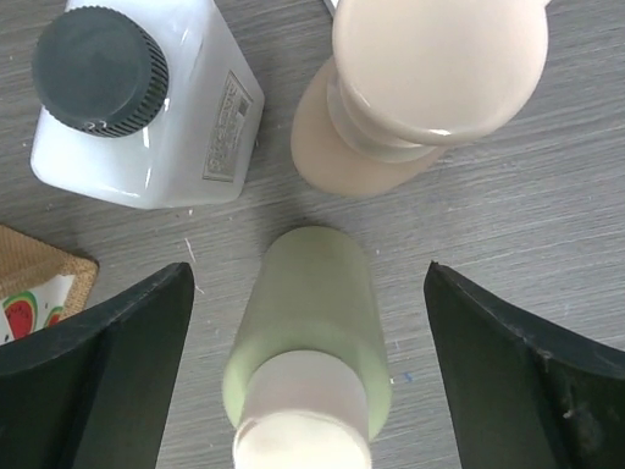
Point to a peach pump bottle, then give the depth in cm.
<437, 55>, 10 cm

Give a pixel on the dark cap, and its distance along the optical axis in cm.
<151, 116>, 14 cm

Quick sanity check: the spot at pixel <291, 264> more than 37 cm out from the camera? Answer yes or no.
No.

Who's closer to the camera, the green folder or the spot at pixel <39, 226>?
Green folder not found.

How far off is the spot at pixel <364, 291> from whoever took this picture in cm? No need to be exact.
Approx. 22 cm.

